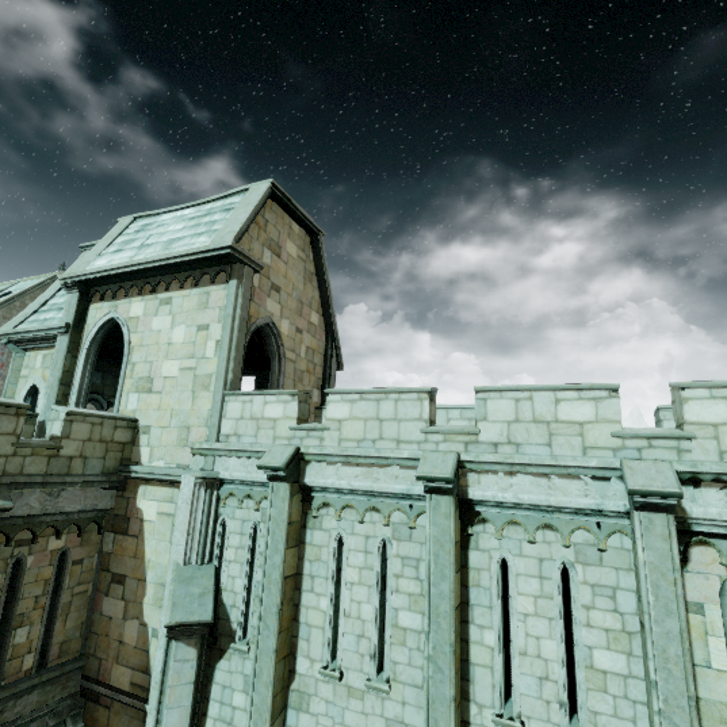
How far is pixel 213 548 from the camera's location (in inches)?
398

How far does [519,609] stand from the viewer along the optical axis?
7.47m

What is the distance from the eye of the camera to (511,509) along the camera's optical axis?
779cm

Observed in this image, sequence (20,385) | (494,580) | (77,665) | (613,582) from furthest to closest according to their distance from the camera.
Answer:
(20,385) > (77,665) > (494,580) > (613,582)

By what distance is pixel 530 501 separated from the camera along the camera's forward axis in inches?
296

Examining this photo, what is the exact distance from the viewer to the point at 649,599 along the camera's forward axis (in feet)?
21.0

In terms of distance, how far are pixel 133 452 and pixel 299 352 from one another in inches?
225

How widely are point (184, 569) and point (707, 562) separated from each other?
32.0 feet

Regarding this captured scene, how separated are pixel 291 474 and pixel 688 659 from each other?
22.5ft

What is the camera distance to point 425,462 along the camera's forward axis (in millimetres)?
7861

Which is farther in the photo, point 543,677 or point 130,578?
point 130,578

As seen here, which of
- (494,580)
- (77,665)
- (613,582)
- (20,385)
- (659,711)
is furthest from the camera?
(20,385)

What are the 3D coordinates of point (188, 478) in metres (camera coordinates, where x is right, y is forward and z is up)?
(-4.12, 10.20, -2.69)

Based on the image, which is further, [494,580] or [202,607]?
[202,607]

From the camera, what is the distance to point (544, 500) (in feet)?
24.4

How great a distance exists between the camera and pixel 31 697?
9.38 meters

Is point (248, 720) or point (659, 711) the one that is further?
point (248, 720)

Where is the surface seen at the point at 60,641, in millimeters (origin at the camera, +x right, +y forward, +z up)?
(-6956, 9990, -6332)

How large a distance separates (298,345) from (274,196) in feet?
15.7

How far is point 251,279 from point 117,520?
7.18 m

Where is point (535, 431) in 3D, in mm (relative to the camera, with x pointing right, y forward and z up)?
(3036, 7769, -1185)

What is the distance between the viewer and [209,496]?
1019 cm

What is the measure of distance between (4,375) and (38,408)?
32.2 meters
